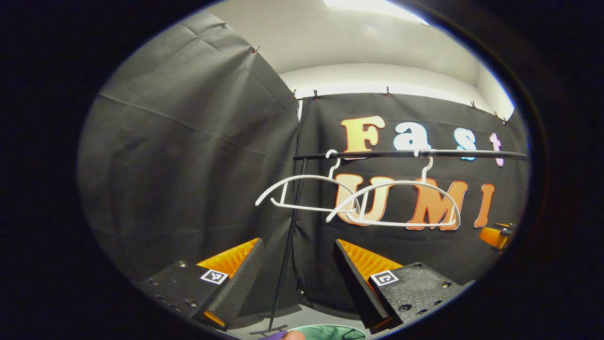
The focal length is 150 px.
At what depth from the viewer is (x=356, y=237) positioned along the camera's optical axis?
0.489 meters

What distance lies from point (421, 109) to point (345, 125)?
1.394 feet

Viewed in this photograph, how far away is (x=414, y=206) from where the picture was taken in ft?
1.312

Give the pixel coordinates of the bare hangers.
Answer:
(396, 203)

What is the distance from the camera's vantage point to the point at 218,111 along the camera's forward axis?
396 millimetres

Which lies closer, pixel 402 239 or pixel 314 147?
pixel 402 239

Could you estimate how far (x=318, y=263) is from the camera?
1.724 feet

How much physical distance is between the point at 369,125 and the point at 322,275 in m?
0.785

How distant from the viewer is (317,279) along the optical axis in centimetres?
50.4

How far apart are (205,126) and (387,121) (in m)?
0.729

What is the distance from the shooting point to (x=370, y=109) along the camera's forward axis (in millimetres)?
640

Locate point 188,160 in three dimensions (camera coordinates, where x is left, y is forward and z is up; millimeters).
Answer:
(305, 322, 36)

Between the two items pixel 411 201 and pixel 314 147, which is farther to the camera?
pixel 314 147

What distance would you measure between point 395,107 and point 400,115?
6.3 centimetres

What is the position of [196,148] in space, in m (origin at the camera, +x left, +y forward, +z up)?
(0.293, 0.343, 0.075)

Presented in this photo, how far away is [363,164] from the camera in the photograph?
21.07 inches

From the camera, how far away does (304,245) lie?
22.32 inches

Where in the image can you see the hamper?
[330, 333]

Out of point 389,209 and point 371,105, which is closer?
point 389,209
